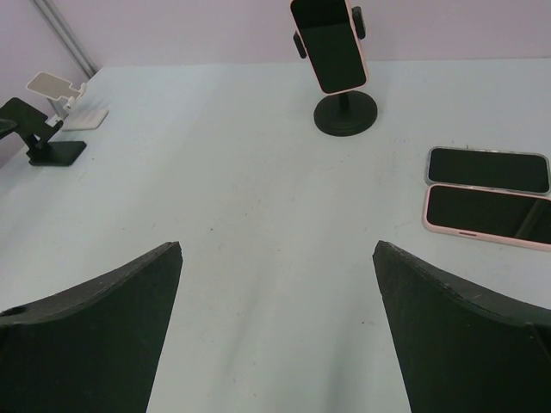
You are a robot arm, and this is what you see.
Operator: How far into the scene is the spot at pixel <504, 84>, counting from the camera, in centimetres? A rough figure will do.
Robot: 56 centimetres
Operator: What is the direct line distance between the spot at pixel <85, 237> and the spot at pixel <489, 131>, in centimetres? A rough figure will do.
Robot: 67 centimetres
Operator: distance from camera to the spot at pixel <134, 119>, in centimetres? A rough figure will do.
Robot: 75 centimetres
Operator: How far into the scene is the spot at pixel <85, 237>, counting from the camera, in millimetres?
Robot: 563 millimetres
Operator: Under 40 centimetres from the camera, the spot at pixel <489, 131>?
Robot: no
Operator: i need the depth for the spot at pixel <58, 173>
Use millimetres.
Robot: 687 millimetres
